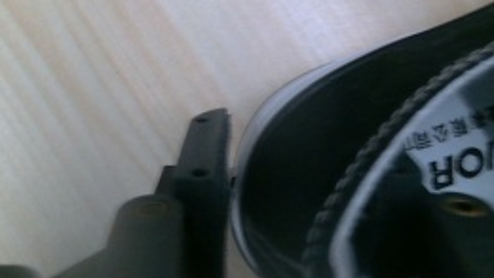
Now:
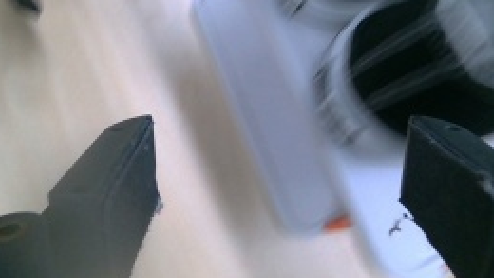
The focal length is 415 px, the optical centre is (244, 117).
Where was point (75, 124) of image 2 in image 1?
out of view
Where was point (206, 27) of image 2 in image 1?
out of view
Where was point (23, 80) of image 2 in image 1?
out of view
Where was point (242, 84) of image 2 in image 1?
out of view
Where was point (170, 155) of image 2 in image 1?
out of view
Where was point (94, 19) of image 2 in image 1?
out of view
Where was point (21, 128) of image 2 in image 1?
out of view
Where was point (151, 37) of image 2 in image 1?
out of view
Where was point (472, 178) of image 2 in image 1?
on the gripper
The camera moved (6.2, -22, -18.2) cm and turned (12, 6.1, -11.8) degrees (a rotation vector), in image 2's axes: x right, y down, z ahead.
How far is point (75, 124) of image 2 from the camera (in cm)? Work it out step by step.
Match in image 1: out of view, so can't triangulate
Depth by eye ≈ 34.1 cm
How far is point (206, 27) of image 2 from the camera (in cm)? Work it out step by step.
Match in image 1: out of view, so can't triangulate
Depth by eye ≈ 36.6 cm
